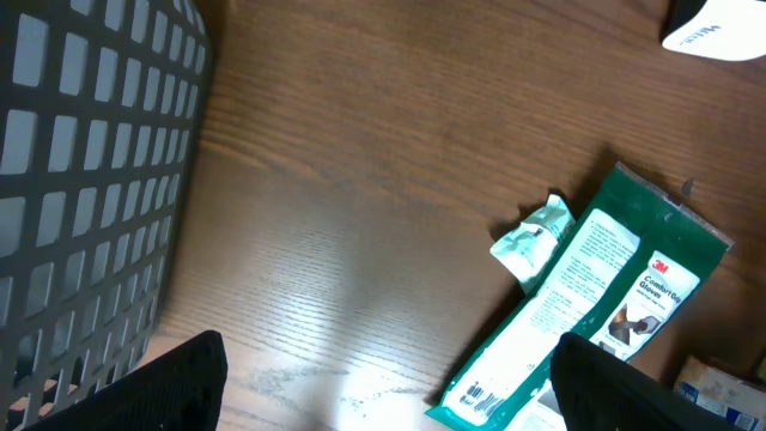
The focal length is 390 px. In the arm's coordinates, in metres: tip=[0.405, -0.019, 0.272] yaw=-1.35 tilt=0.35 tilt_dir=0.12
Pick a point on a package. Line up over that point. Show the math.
Package: at (639, 252)
Where the gripper would land: (372, 218)
Gap right in the image ≈ 0.235 m
Gap up in the image ≈ -0.023 m
Image right, in the arm's axes = (cos(yaw), sin(yaw)) = (cos(-1.35), sin(-1.35)) = (0.219, -0.976)
Image up, in the arm's axes = (-sin(yaw), cos(yaw)) = (0.976, 0.219)
Move = gap right × image right + gap up × image up = 0.235 × (0.219, -0.976) + (-0.023) × (0.976, 0.219) = (0.029, -0.234) m
New position = tip + move = (0.405, -0.019) + (0.029, -0.234) = (0.434, -0.253) m
Length of the move = √(0.029² + (-0.234)²) = 0.236 m
Lined up already (within 0.02 m)? 0.236 ≥ 0.02, so no
